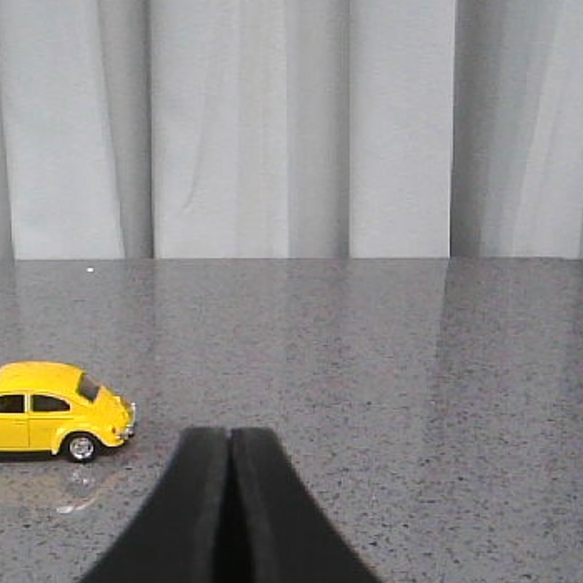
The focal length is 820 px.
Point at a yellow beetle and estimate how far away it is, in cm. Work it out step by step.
Pixel: (39, 403)
Edge pixels: (20, 362), (20, 450)
Size in pixels = 450 − 362 = 88 px
Actual size ≈ 4.5 cm
Distance from the camera = focal length × actual size ÷ size in pixels = 820 × 4.5 ÷ 88 = 41.9 cm
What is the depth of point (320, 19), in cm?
72.2
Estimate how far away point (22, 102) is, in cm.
72.6
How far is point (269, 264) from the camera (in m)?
0.75
